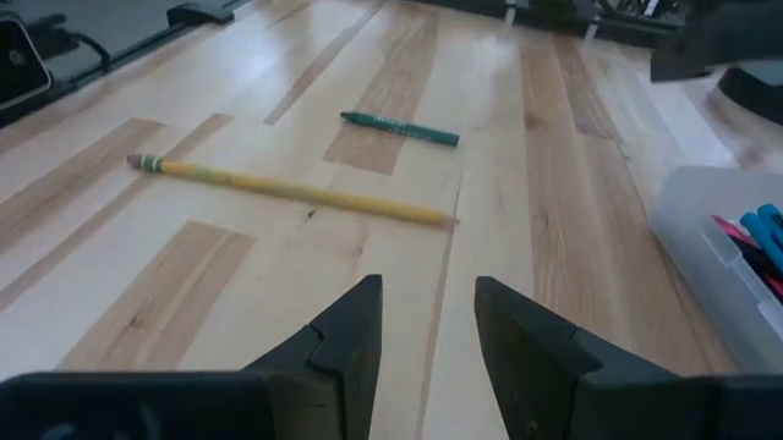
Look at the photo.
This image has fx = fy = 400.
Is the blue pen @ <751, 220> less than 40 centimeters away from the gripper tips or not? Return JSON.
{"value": true}
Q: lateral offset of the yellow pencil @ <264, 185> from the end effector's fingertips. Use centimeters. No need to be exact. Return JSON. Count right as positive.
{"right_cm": -8}
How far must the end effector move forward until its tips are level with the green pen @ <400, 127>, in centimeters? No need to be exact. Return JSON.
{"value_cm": 20}
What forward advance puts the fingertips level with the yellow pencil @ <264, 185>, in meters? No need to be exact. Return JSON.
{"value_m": 0.12}
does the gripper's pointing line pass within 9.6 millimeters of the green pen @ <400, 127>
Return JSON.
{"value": false}
